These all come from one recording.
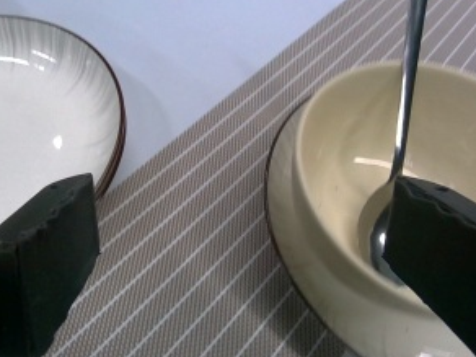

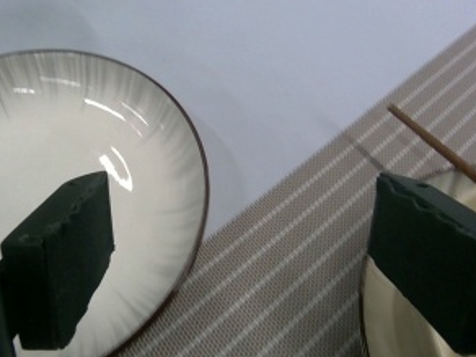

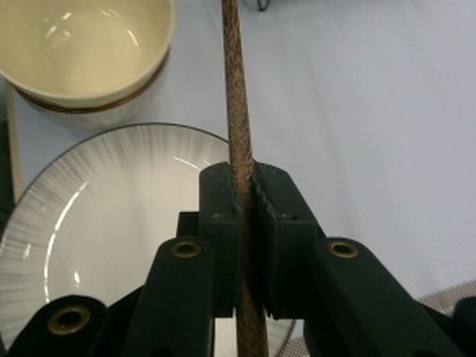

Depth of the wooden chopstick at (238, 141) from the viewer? Depth: 11.9 cm.
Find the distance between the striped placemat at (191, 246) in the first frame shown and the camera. That's 19.7 cm.
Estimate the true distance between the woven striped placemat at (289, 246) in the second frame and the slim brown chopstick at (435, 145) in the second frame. 12.1 cm or so.
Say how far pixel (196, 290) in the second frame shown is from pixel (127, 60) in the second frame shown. I get 17.6 cm.
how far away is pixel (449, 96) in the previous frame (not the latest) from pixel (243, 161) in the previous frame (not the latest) ~17.4 cm
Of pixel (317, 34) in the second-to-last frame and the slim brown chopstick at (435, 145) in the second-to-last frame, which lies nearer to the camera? It looks like the slim brown chopstick at (435, 145) in the second-to-last frame is nearer.
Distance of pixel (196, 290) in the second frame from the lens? Close to 18.9 cm.
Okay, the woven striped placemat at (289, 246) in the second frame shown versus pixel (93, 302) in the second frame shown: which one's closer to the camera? Pixel (93, 302) in the second frame shown, I think.
